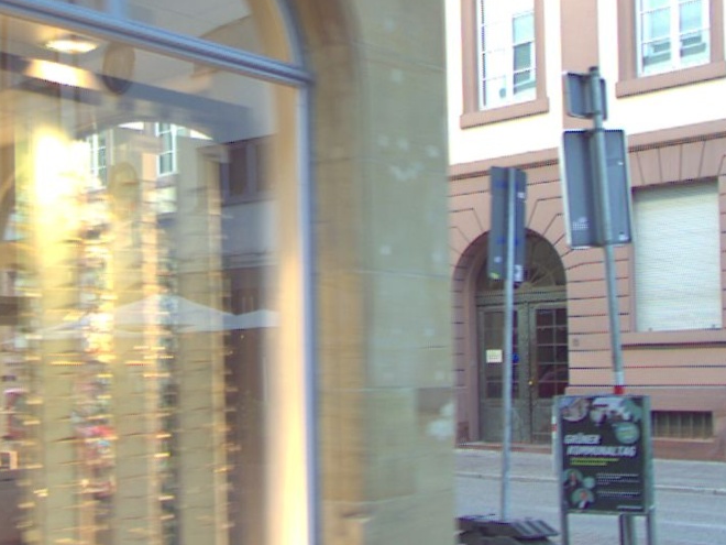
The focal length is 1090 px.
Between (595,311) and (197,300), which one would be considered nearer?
(197,300)

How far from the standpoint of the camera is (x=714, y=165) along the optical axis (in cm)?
1783

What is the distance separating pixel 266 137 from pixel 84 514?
4305 millimetres

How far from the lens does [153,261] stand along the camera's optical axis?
159 inches

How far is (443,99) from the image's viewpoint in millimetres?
4947

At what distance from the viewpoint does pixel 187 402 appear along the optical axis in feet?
14.5

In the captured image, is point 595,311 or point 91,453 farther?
point 595,311

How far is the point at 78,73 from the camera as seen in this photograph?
152 inches

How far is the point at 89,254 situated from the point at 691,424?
51.0ft

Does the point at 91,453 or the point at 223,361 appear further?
the point at 223,361

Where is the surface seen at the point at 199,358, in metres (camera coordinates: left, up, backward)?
(0.67, -0.34, -4.45)

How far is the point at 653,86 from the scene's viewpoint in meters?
18.4

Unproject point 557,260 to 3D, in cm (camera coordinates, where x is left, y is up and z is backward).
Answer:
(-371, 20, -2371)

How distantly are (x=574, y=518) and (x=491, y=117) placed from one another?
11720 millimetres

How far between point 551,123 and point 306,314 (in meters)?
15.4

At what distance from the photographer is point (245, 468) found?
15.2ft

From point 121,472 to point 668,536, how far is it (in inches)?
272

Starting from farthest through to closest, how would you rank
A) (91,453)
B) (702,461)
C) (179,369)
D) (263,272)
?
1. (702,461)
2. (263,272)
3. (179,369)
4. (91,453)

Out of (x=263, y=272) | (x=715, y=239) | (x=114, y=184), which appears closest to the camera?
(x=114, y=184)

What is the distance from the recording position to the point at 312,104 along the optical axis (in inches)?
179

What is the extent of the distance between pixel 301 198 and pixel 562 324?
64.6ft

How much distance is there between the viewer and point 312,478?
14.4 feet

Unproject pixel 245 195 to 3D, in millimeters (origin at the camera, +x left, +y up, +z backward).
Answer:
(498, 313, -4611)
